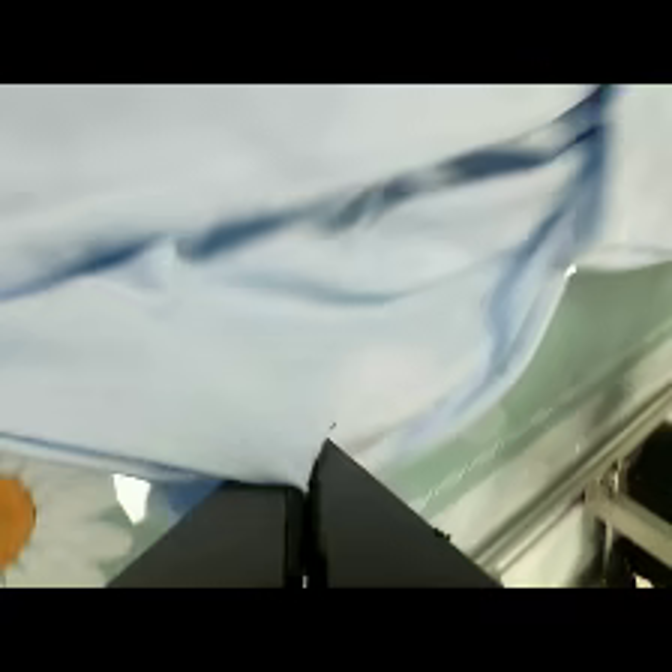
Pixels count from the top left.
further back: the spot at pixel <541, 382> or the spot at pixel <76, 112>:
the spot at pixel <541, 382>
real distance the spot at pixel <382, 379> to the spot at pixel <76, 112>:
21 cm
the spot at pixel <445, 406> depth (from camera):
43 cm
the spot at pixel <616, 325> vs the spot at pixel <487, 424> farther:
the spot at pixel <616, 325>
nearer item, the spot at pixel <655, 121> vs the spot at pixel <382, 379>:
the spot at pixel <382, 379>
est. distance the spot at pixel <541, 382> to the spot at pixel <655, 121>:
20 cm
